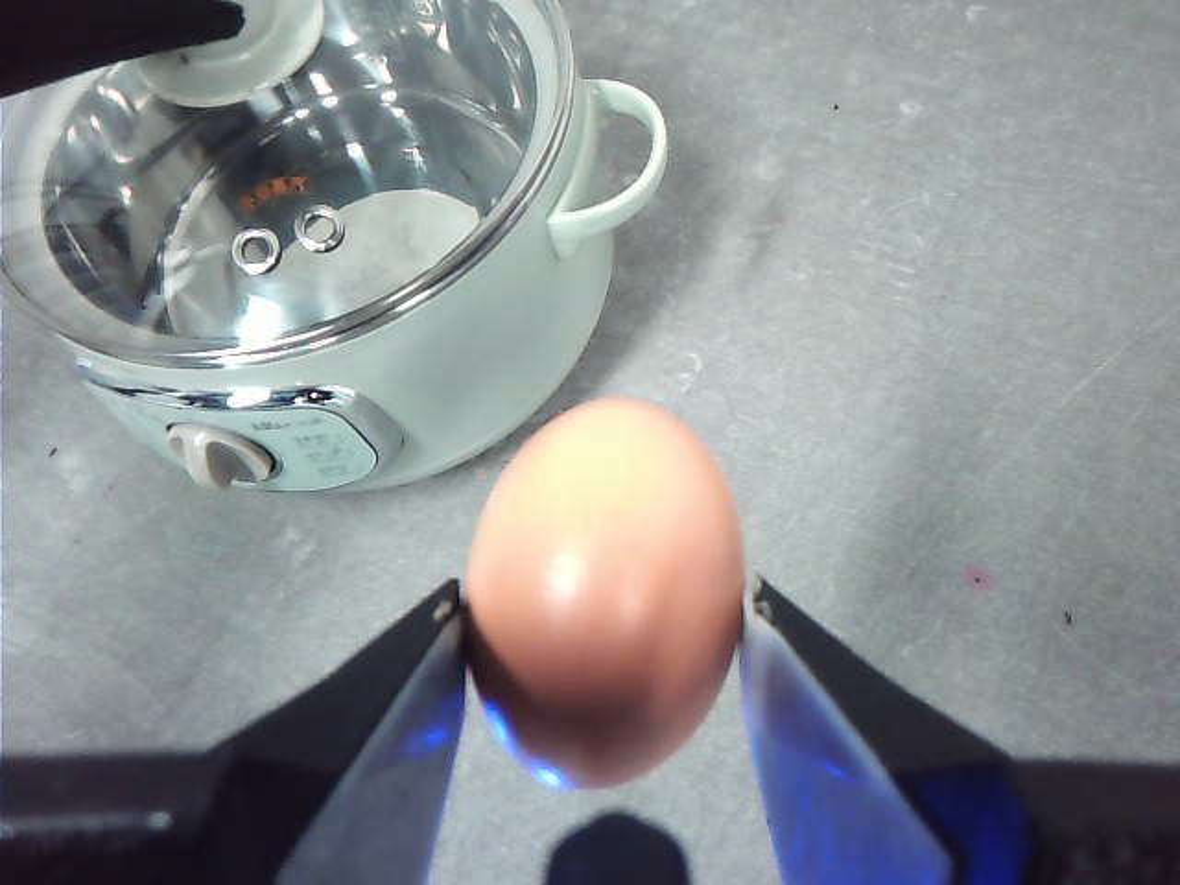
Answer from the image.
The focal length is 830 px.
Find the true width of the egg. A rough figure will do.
about 4cm

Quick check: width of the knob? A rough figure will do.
about 4cm

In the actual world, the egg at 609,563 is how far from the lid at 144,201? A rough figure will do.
about 39cm

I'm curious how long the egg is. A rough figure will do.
about 5cm

